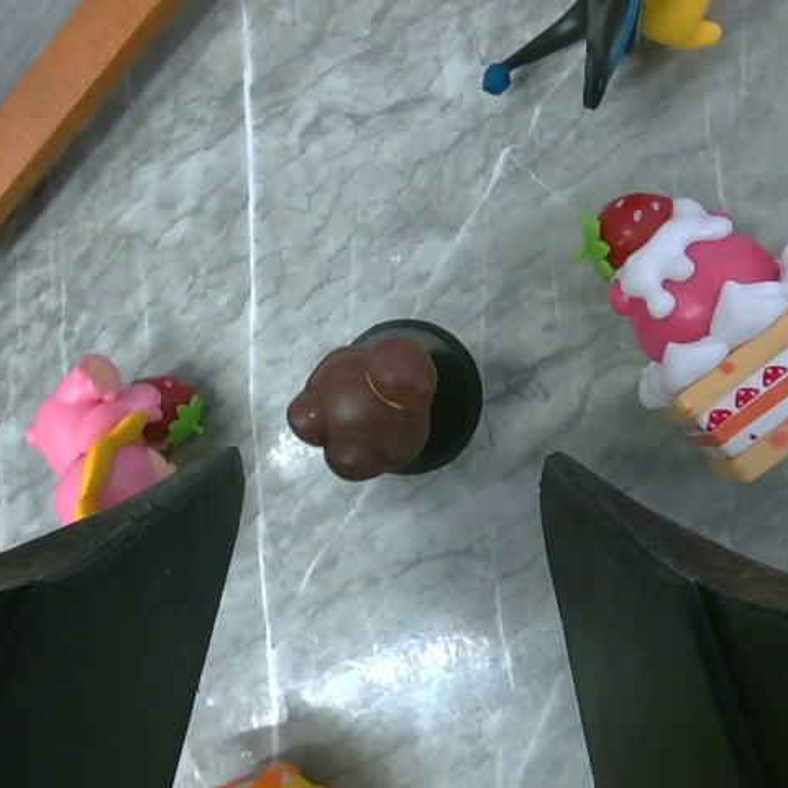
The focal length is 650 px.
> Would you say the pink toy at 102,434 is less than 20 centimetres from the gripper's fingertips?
Yes
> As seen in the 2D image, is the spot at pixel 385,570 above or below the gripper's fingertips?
Below
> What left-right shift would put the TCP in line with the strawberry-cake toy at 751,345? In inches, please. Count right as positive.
3.1
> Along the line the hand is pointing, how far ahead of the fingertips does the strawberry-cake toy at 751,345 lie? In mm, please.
16
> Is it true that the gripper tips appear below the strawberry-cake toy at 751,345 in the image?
Yes
